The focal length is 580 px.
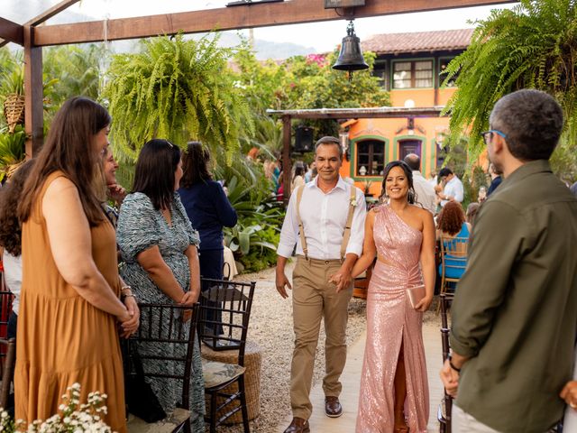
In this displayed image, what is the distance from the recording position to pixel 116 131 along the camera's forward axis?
4.34 meters

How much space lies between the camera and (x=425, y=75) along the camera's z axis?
80.1 ft

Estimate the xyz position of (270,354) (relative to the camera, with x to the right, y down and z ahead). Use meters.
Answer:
(-0.19, 1.41, 5.84)

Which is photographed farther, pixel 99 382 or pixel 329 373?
pixel 329 373

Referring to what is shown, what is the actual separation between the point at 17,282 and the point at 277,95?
18046mm

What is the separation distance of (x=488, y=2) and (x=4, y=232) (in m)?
3.73

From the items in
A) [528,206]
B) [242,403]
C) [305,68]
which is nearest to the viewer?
[528,206]

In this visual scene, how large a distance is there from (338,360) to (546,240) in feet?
8.61

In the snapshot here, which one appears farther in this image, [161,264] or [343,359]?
[343,359]

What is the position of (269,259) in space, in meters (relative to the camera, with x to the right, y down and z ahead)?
(-0.37, 0.81, 10.84)

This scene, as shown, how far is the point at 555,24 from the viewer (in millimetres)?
3064

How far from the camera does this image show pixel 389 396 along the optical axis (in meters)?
3.73

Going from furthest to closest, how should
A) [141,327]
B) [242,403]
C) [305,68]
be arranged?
[305,68], [242,403], [141,327]

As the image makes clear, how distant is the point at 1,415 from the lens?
1913 mm

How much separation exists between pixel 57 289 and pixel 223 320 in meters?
4.71

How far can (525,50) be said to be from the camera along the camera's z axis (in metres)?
3.08

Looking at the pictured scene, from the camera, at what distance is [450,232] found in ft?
22.8

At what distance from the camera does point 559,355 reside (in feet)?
6.03

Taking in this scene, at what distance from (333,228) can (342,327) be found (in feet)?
2.31

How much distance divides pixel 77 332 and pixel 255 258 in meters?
8.29

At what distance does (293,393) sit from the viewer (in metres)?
3.90

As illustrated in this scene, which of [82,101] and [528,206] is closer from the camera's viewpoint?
[528,206]

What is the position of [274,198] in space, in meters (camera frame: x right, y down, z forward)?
(-0.32, -0.43, 13.37)
